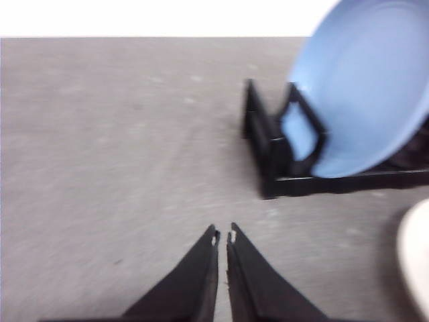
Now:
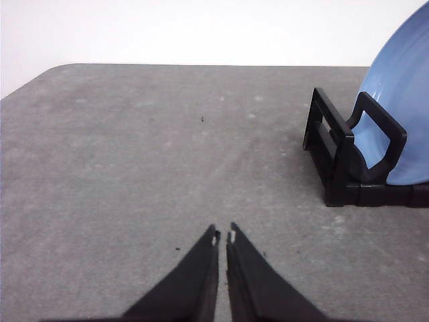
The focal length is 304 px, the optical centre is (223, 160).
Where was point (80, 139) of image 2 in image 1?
out of view
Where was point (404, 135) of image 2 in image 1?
[329, 132]
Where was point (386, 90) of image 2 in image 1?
[315, 78]
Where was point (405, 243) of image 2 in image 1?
[328, 231]
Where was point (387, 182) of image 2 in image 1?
[315, 174]
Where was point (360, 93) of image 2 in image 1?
[290, 84]
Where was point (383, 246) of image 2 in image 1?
[310, 235]
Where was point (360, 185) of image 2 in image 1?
[291, 178]
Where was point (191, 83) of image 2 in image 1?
[123, 61]
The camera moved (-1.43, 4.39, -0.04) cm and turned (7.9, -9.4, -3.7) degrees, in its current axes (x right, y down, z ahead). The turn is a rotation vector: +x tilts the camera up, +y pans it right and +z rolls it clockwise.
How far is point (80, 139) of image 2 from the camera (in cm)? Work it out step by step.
Match in image 1: out of view, so can't triangulate
Depth by eye ≈ 41.4 cm
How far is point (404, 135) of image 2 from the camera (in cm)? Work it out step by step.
Match in image 1: (329, 132)
Lens distortion: small
With the camera's turn undone = (329, 132) rotated by (-7.9, 9.4, 3.7) degrees = (389, 183)
Parallax in y = 183 - 135 = 48 px
Pixels from centre = 183 - 160 = 23 px
Depth = (focal length · move down - pixels from centre · move ahead) / parallax = (304 · 4.39 - 23 · (-0.04)) / 48 = (1334.56 - (-0.92)) / 48 = 1335.48 / 48 = 27.8 cm
